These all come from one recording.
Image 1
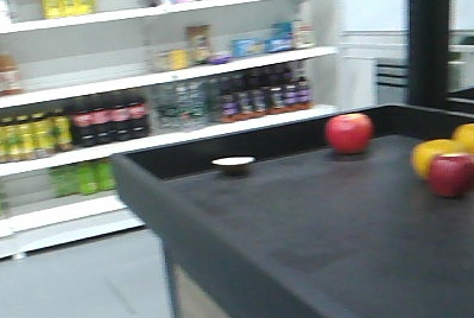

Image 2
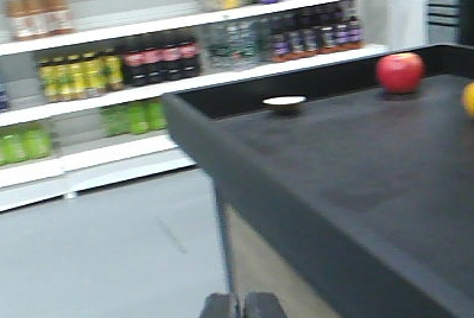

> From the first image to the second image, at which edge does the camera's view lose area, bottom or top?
Top
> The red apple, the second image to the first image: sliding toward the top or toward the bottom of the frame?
Toward the bottom
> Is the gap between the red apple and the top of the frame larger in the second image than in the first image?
No
